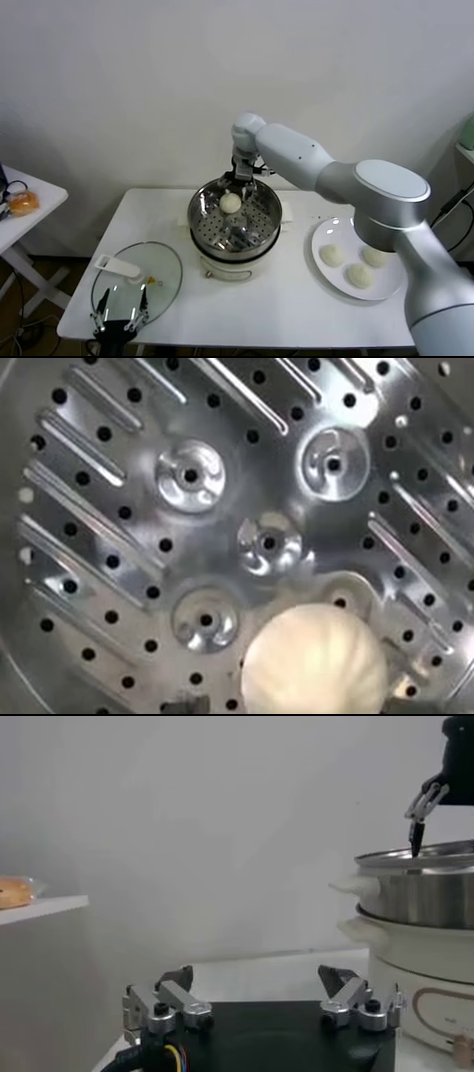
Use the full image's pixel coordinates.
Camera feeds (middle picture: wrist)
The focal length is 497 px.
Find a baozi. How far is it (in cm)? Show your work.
Location: (314, 677)
Edges: (241, 677), (389, 677)
Span in the image = 389 - 241 = 148 px
Real span ≈ 7.3 cm
Distance = focal length · real span / span in the image = 497 · 7.3 / 148 = 24.5 cm
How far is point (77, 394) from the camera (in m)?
0.222
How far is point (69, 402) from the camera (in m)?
0.222
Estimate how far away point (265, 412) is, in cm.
24.0
